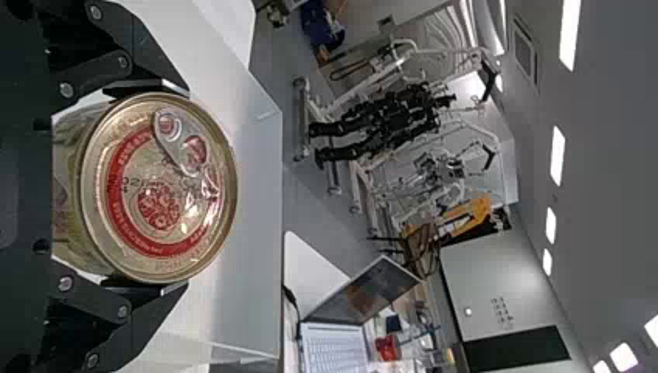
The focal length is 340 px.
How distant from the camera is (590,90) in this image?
3.411 meters

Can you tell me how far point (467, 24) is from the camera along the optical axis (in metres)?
4.826

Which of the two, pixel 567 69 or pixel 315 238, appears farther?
pixel 567 69

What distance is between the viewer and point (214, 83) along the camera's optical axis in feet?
1.438

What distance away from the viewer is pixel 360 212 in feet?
13.113

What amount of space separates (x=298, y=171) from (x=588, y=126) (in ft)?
10.488

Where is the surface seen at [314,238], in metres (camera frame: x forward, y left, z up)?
(2.658, 0.152, -0.420)

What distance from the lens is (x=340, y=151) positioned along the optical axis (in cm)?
321.8

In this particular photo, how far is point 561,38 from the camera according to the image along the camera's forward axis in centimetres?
359.3

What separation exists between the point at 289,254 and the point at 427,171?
139.71 inches

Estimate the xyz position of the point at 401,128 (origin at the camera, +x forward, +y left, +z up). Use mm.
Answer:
(3055, -612, 516)

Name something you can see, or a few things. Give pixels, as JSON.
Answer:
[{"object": "can", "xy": [159, 216]}]

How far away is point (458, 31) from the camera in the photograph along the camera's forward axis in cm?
485.2

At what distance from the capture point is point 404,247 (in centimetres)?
390.2

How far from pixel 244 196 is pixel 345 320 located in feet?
1.910

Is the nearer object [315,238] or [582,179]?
[315,238]

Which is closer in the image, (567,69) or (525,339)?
(567,69)

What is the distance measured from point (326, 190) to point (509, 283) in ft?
17.500
